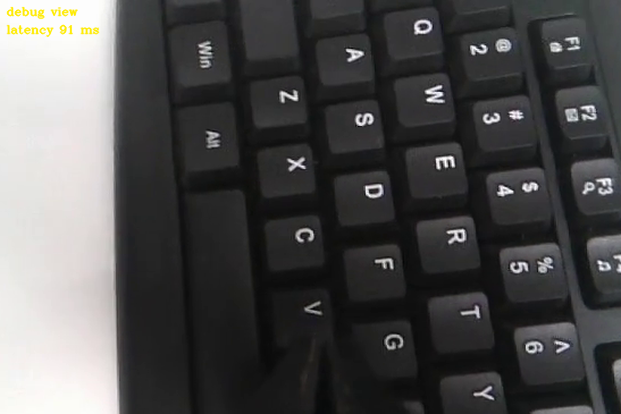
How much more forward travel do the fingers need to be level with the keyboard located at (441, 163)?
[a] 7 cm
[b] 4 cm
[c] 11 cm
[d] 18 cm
[b] 4 cm
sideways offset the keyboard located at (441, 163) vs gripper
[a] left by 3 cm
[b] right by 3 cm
[b] right by 3 cm
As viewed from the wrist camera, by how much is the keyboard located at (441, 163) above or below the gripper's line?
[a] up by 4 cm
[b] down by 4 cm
[a] up by 4 cm
